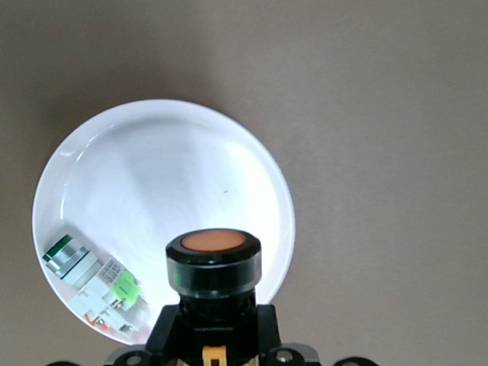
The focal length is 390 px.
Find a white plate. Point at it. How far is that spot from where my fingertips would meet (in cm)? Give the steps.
Where the fingertips would meet: pixel (218, 326), depth: about 16.4 cm
White plate: pixel (153, 171), depth: about 28.5 cm
Ahead = object depth - fingertip depth = 28.5 - 16.4 = 12.1 cm
Right of the fingertips: about -5.5 cm
Down from the fingertips: about -6.9 cm
Total distance = sqrt(ahead^2 + right^2 + down^2) = sqrt(12.1^2 + (-5.5)^2 + (-6.9)^2) = 15.0 cm
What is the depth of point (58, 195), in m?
0.28
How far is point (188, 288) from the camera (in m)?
0.13
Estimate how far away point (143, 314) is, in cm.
29.7
